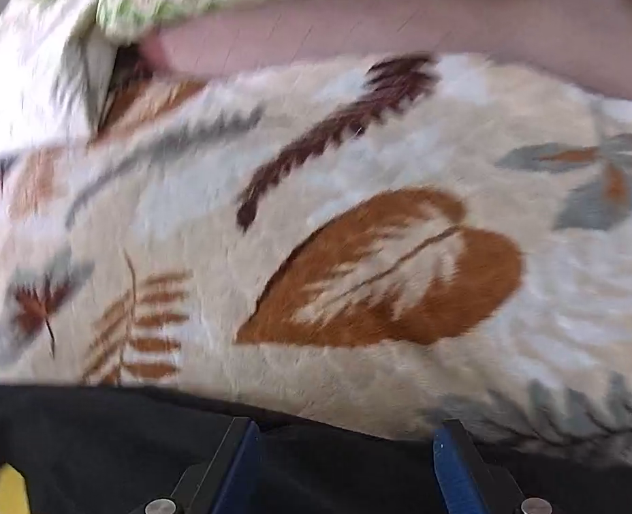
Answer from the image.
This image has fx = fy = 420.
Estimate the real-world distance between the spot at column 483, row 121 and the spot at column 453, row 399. 21.0 cm
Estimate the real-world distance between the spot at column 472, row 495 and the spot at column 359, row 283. 17.0 cm
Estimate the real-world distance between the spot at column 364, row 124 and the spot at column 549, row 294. 19.4 cm
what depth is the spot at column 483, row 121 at 28.8 cm
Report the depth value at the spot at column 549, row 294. 19.9 cm
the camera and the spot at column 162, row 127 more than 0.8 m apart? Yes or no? no
